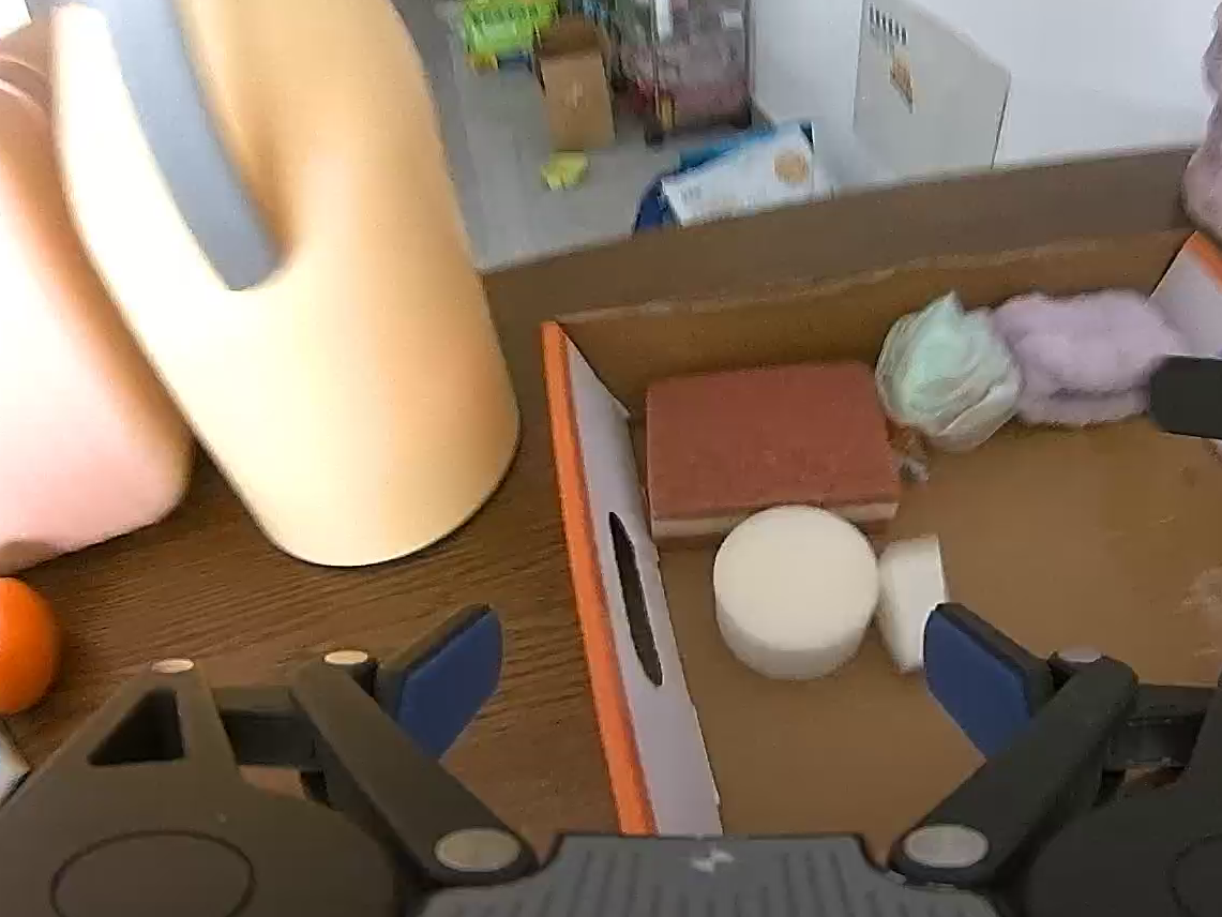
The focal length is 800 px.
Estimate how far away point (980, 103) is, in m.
1.09
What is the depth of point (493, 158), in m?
2.01
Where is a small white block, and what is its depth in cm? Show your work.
Position in the image: (908, 591)
Edge pixels: (912, 672), (915, 539)
Span in pixels = sqrt((915 - 912)**2 + (672 - 539)**2) = 133 px
Physical span ~ 4.9 cm
Depth = focal length * physical span / span in pixels = 800 * 4.9 / 133 = 29.5 cm
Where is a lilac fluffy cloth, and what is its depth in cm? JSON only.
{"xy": [1086, 344], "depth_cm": 34.3}
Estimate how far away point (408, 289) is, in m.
0.26
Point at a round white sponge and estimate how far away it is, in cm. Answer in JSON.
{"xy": [793, 602], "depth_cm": 27.6}
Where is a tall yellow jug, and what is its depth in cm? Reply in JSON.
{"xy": [314, 216], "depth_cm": 21.0}
